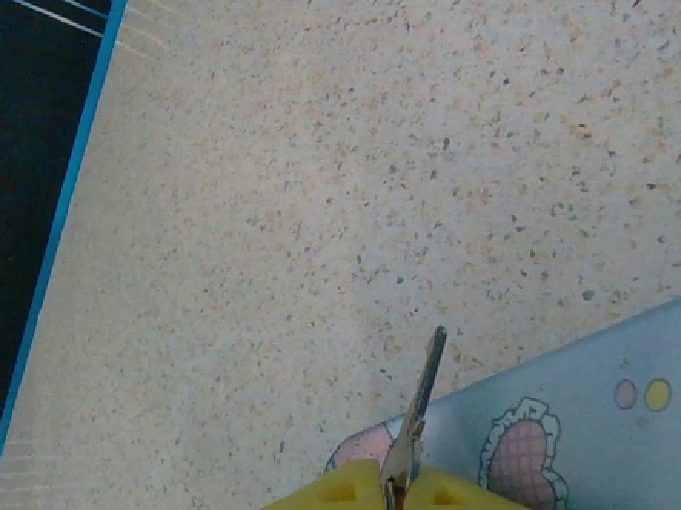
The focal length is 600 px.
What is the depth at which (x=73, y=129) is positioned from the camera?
0.623 metres

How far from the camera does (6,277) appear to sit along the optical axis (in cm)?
61.9

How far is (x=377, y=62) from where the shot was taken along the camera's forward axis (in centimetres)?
25.6

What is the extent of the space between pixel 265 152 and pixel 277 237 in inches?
1.99

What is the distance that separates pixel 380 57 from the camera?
256 mm

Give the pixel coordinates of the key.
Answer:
(418,398)

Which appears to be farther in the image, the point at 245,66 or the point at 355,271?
the point at 245,66

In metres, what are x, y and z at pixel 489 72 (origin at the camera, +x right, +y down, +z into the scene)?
(0.052, -0.063, 0.206)

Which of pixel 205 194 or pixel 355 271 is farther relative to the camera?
pixel 205 194

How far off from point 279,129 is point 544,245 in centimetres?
17.1

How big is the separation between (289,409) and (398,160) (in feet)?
0.372

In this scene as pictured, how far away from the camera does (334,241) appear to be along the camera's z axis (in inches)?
10.01

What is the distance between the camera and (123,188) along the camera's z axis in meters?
0.460

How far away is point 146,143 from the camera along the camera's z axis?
443 millimetres

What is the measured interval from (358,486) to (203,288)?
0.265 m

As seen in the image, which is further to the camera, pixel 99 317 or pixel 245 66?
pixel 99 317

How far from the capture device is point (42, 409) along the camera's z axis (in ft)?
1.676

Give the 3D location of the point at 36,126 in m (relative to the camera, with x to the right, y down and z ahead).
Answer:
(-0.291, -0.123, 0.603)
